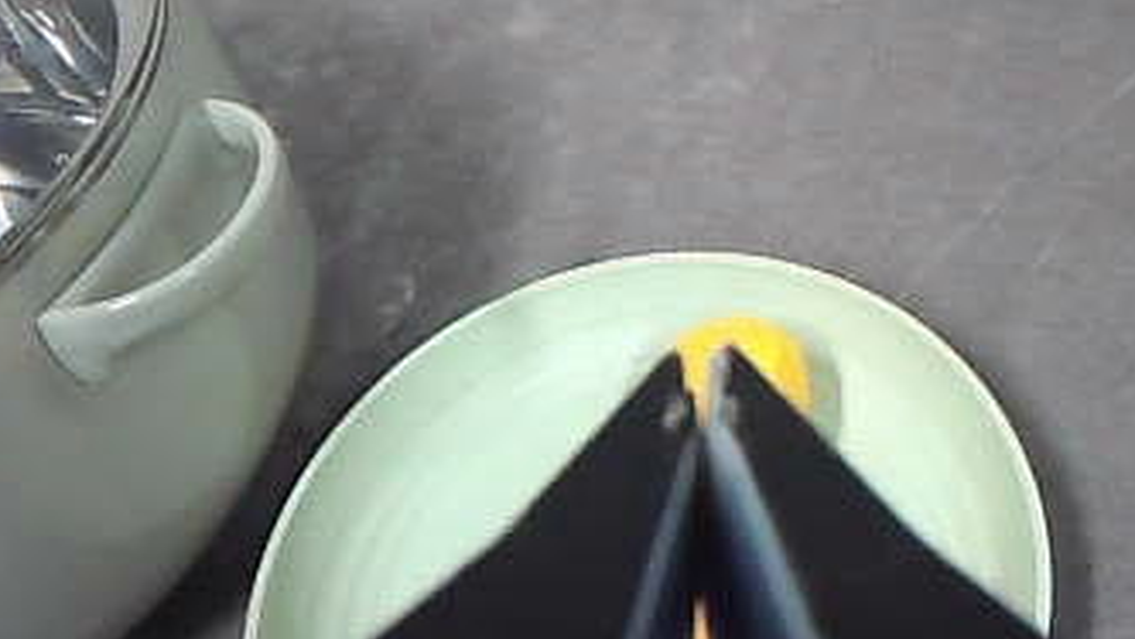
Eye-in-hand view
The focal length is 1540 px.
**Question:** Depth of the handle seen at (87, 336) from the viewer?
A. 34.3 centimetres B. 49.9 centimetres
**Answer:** A

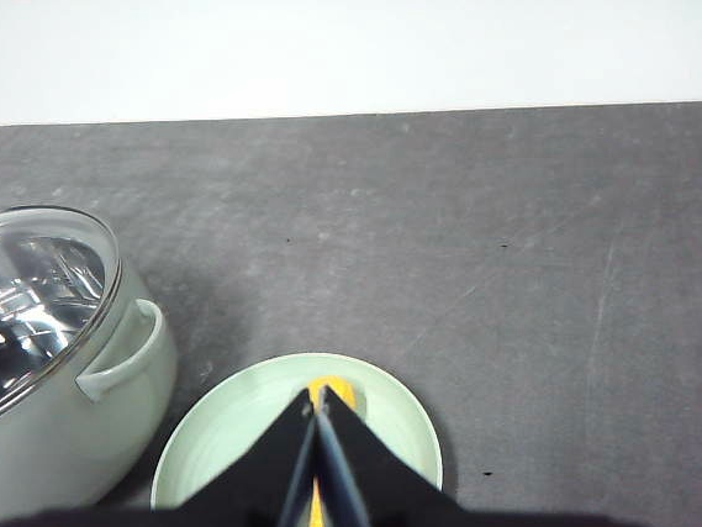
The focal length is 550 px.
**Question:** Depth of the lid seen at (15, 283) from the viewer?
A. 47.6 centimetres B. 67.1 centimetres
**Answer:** A

